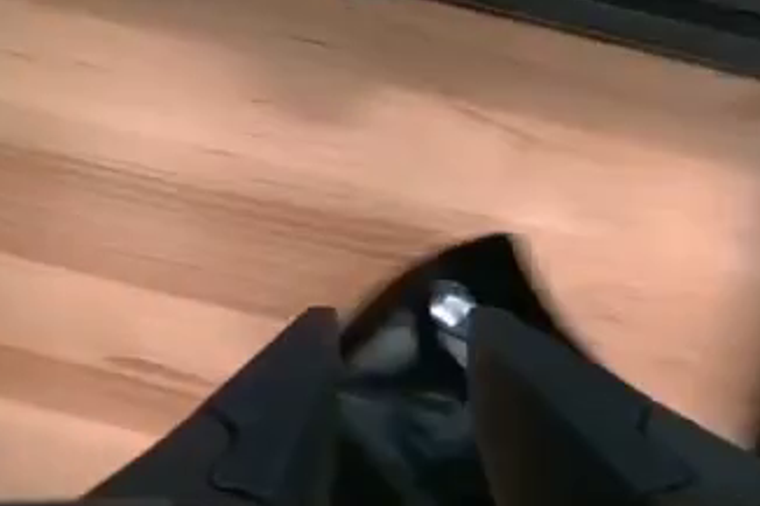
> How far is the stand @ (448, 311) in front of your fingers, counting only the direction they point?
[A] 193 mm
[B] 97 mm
[B] 97 mm
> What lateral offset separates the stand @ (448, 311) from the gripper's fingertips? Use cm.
right: 2.0 cm
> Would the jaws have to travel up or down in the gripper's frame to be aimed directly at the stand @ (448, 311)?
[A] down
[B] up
[A] down
